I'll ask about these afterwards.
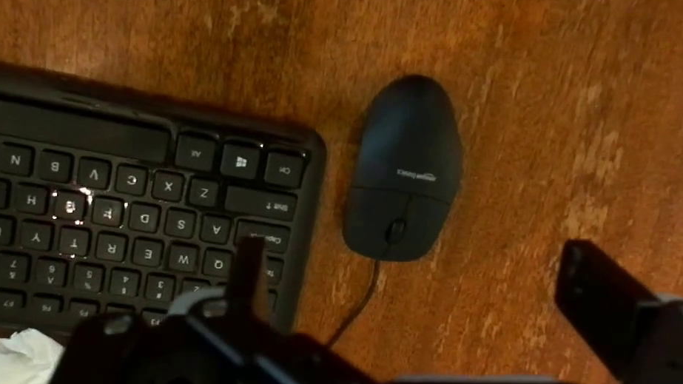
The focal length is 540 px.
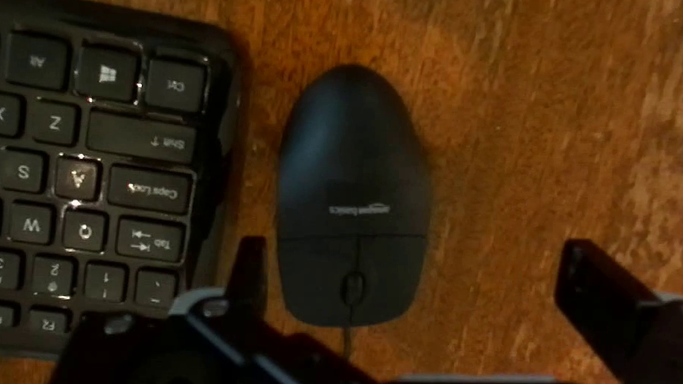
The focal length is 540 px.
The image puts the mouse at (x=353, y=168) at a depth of 19.6 centimeters.
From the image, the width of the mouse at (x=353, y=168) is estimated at 5.9 centimeters.
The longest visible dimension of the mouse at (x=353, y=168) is 10.3 centimeters.
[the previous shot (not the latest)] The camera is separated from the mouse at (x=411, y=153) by 28.7 centimeters.
